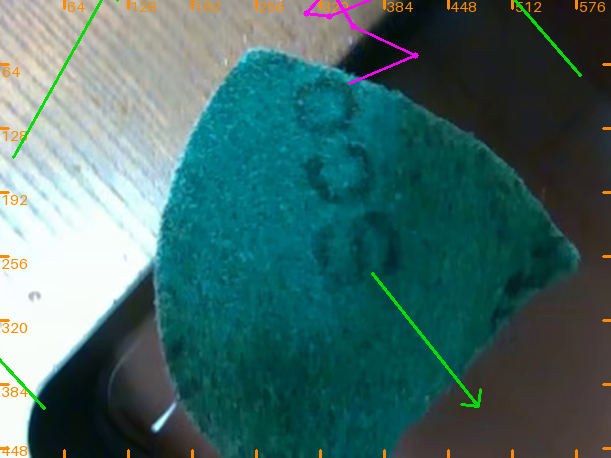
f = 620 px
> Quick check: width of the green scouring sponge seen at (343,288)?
4.6 centimetres
